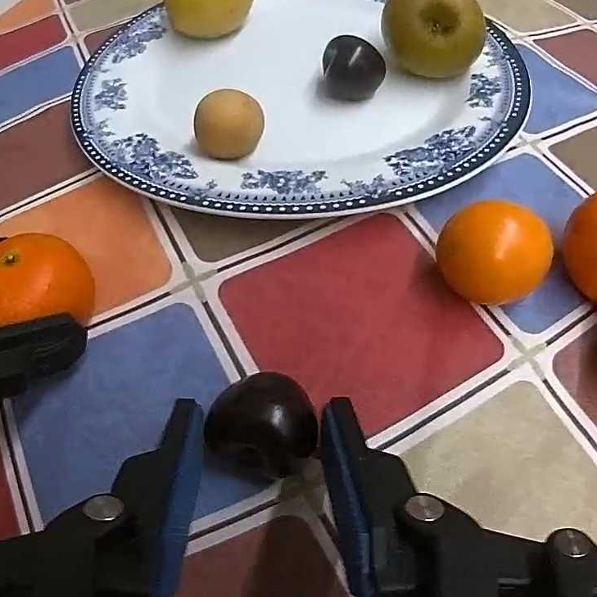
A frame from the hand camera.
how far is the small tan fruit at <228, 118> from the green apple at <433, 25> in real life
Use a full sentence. As the crow flies, the green apple at <433, 25> to the small tan fruit at <228, 118> is 100 millimeters.
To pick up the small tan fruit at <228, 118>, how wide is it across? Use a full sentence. The physical width of the small tan fruit at <228, 118> comes out to 26 millimeters.
